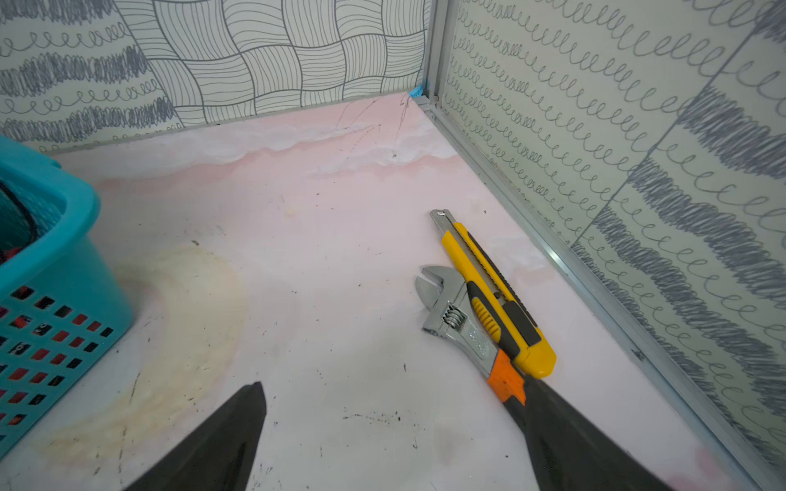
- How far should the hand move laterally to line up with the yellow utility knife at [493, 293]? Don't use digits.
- Right: eight centimetres.
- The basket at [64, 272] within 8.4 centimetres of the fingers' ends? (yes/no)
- No.
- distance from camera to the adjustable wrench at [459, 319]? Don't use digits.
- Twenty-two centimetres.
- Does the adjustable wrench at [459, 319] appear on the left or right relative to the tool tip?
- Right.
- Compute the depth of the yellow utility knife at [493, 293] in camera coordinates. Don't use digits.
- Twenty-three centimetres.
